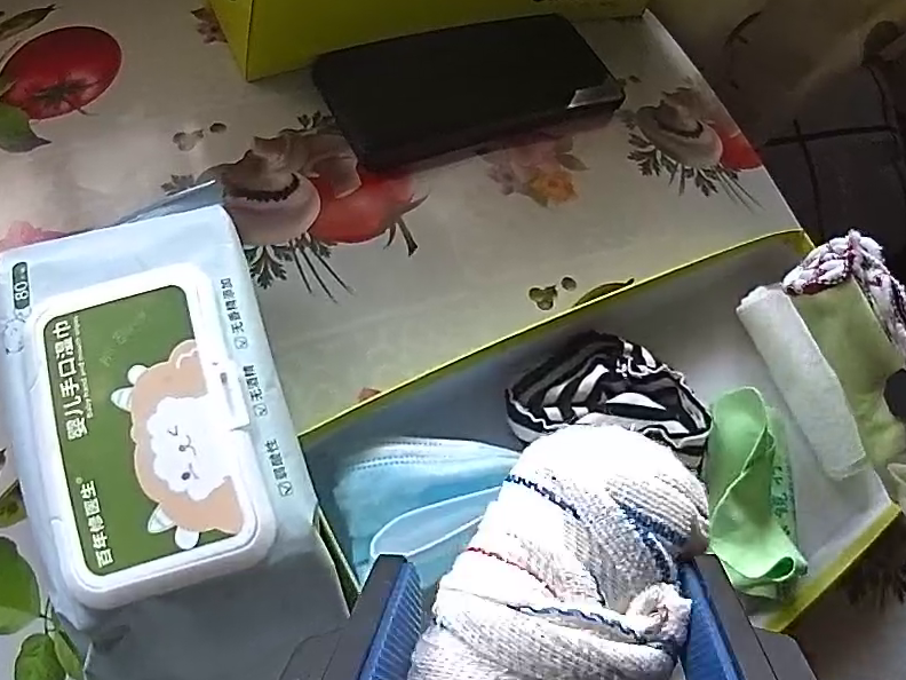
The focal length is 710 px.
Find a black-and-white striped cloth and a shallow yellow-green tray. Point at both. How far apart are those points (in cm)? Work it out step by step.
Black-and-white striped cloth: pixel (614, 389), depth ≈ 28.3 cm
Shallow yellow-green tray: pixel (420, 395), depth ≈ 25.6 cm
Offset across the image ≈ 7.4 cm
Depth offset = 28.3 - 25.6 = 2.7 cm
Straight-line distance = √(offset across the image² + depth offset²) = √(7.4² + 2.7²) = 7.9 cm
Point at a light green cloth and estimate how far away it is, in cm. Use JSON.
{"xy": [757, 498], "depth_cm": 26.8}
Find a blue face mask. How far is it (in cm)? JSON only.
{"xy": [408, 504], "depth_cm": 23.6}
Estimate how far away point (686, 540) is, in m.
0.12
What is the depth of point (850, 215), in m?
0.70
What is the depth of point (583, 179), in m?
0.35
